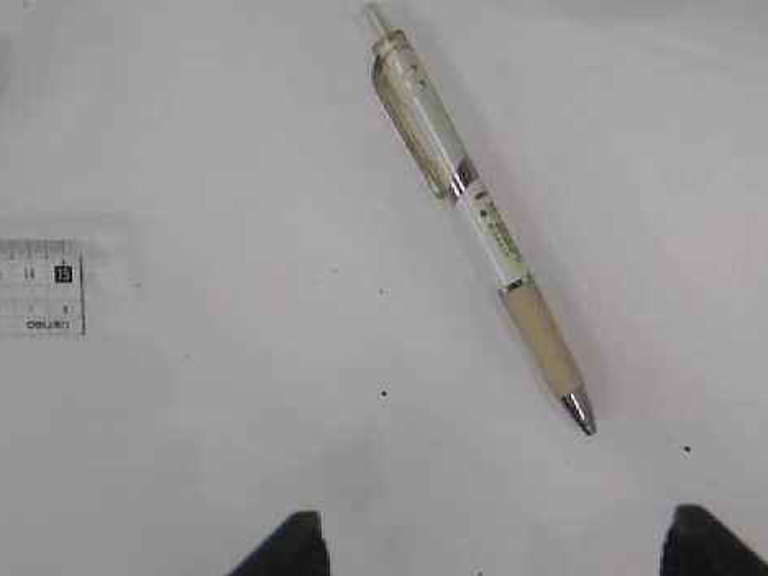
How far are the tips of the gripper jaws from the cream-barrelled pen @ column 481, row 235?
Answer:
roughly 14.3 centimetres
